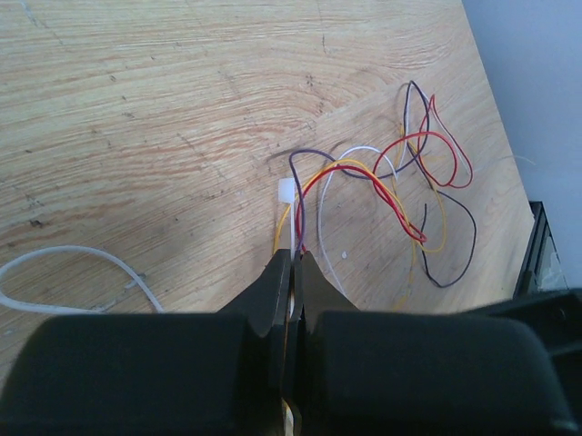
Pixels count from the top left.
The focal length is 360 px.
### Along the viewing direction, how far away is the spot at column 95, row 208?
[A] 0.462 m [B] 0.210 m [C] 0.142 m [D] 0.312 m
C

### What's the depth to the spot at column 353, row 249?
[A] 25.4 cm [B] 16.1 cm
A

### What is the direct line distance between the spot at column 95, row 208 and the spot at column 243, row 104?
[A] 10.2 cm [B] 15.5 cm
A

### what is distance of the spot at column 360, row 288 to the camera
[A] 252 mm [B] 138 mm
A

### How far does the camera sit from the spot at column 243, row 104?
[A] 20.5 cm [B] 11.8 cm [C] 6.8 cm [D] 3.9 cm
A

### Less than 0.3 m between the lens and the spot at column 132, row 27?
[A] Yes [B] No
A

